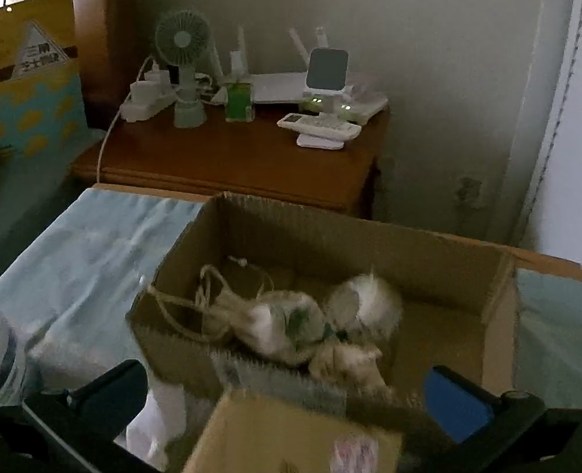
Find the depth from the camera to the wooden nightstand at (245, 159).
63.8 centimeters
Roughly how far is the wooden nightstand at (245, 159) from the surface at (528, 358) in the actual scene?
48.2 centimeters
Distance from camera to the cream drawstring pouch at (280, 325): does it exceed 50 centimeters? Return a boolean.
false
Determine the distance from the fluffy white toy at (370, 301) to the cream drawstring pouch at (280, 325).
6.9 centimeters
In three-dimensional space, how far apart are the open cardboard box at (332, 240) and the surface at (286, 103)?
51.2 centimeters
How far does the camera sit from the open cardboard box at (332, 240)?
31.5 centimeters
